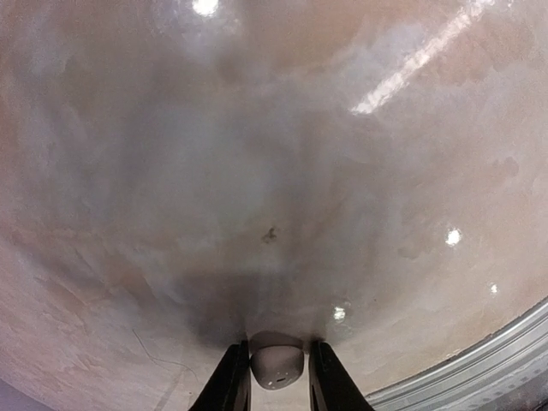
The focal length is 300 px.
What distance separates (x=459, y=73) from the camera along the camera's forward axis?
0.043 m

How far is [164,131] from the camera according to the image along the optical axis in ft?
0.170

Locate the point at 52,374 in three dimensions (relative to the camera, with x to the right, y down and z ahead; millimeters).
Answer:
(-160, 121, 152)

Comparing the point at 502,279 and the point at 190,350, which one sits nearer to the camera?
the point at 502,279

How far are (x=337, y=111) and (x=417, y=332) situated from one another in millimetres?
82

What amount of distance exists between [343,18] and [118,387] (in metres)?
0.199

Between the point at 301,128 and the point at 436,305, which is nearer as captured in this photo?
the point at 301,128

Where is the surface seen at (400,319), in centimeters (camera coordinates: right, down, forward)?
(3.9, 3.6, 8.5)

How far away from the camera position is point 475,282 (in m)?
0.075

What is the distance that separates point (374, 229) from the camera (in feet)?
0.209

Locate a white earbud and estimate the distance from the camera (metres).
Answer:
[276,366], 0.089 metres

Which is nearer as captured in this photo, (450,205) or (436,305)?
(450,205)

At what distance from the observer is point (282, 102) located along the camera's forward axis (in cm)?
4.8

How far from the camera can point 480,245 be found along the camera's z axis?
0.218 feet

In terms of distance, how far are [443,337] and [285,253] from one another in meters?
0.076

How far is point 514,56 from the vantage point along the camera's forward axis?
39 mm

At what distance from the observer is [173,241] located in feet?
0.222
